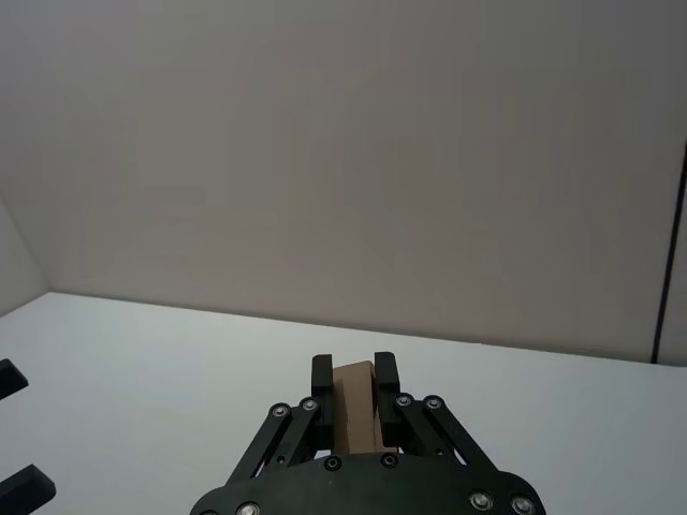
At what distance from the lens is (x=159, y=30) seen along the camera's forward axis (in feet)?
1.547

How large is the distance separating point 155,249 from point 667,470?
643 mm

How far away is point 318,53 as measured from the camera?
0.438m

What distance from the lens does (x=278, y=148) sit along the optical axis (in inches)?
19.75

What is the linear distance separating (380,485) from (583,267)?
39.0 cm

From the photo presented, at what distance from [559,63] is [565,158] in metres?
0.082

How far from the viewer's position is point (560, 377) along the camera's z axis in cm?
41.8

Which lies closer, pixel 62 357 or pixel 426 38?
pixel 426 38

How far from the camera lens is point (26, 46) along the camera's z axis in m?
0.545

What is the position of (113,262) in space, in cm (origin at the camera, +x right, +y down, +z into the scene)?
(-37.3, 0.8, 67.2)

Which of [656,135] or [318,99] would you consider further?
[318,99]

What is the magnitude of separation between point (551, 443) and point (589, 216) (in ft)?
0.691

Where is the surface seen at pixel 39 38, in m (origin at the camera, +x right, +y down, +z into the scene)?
(-0.389, -0.279, 0.531)

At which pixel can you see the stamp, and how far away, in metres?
(354,420), 0.151 metres

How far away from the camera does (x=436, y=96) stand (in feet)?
1.359

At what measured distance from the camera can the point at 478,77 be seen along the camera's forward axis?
394 mm

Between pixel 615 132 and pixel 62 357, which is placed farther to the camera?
pixel 62 357

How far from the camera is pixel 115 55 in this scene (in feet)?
1.655
